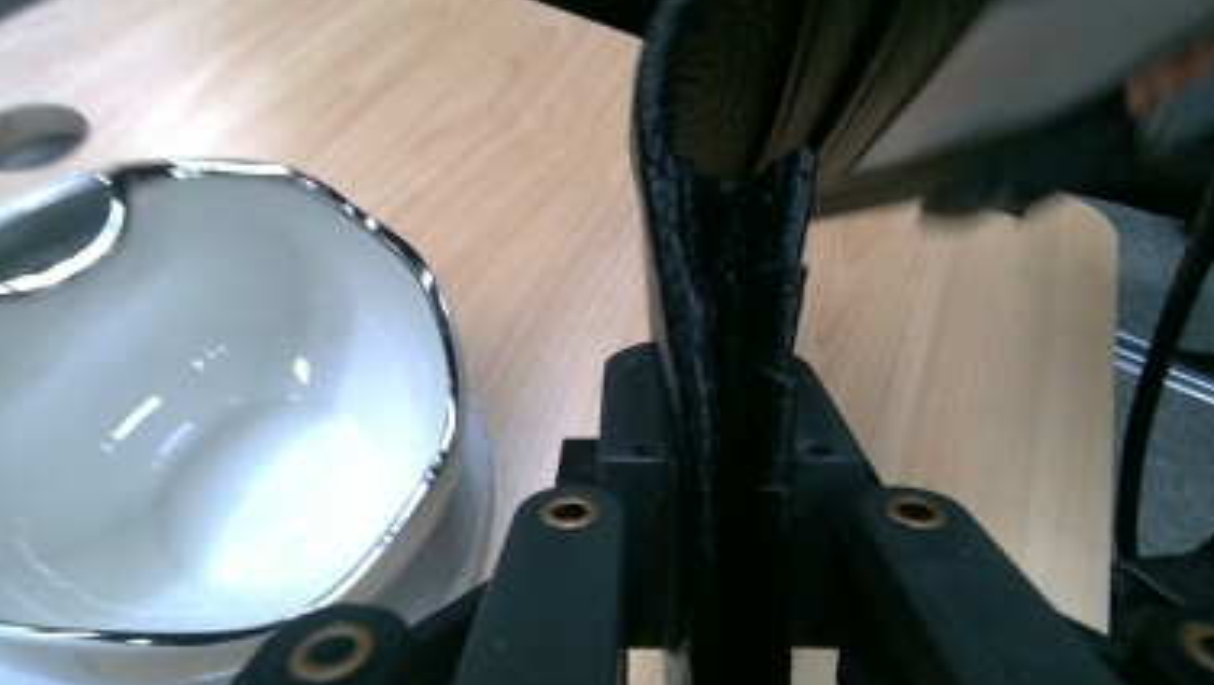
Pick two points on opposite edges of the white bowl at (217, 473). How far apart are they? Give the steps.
True span ≈ 13.0 cm
Opposite edges: (217, 163), (217, 673)
Span in the image = 673 − 163 = 510 px
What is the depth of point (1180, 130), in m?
0.149
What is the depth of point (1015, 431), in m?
0.303
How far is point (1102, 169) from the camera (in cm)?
15.2
